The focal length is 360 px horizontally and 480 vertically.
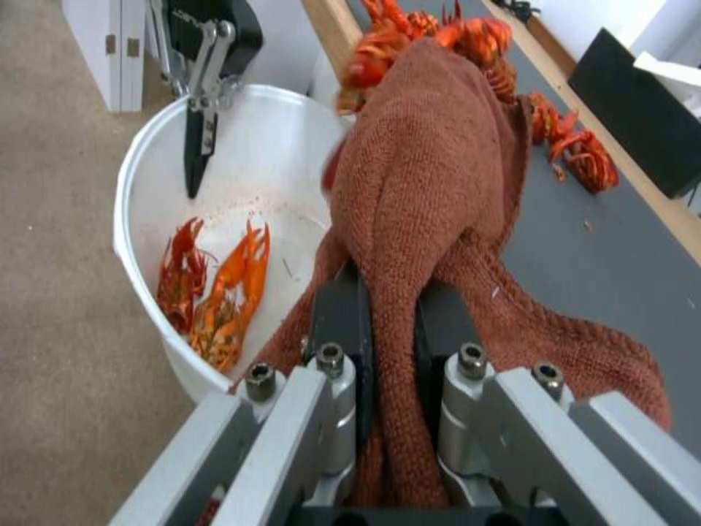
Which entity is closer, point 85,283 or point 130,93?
point 85,283

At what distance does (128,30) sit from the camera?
3.398ft

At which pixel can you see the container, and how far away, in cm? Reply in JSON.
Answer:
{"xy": [132, 189], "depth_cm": 23.0}

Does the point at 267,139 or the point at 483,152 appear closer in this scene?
the point at 483,152

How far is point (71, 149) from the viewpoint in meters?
1.002

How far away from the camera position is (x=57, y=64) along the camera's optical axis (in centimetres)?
112.8

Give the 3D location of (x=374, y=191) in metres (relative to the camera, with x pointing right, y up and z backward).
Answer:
(0.008, 0.019, -0.118)

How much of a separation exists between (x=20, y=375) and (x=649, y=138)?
118.2 cm

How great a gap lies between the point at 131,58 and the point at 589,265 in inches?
49.78

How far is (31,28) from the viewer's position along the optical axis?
1153 mm

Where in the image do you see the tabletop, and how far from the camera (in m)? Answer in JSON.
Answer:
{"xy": [562, 241], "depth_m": 0.260}

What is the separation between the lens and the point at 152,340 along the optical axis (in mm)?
828

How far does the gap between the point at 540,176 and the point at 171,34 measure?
0.304m

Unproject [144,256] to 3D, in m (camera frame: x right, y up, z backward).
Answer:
(-0.146, 0.006, -0.253)

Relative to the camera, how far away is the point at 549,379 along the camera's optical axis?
0.076 m

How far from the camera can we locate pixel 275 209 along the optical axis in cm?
36.1

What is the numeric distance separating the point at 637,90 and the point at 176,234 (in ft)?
2.345

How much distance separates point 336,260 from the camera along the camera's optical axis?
12.7 centimetres
